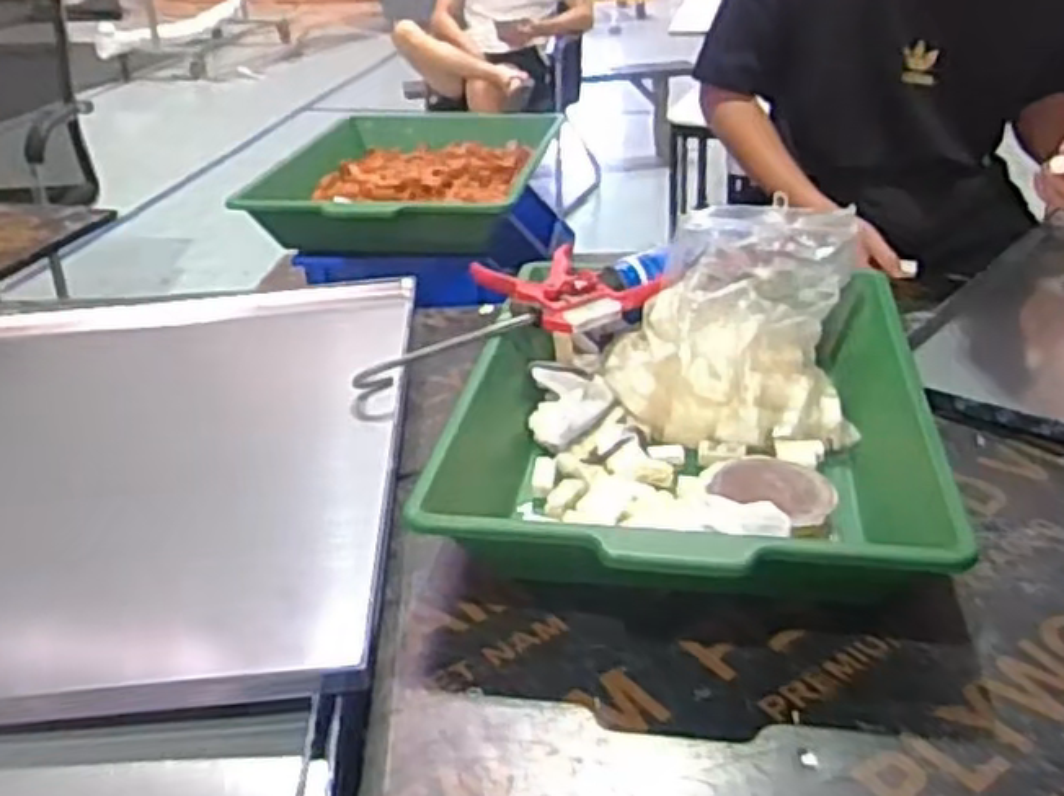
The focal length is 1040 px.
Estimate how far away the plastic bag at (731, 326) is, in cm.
96.2
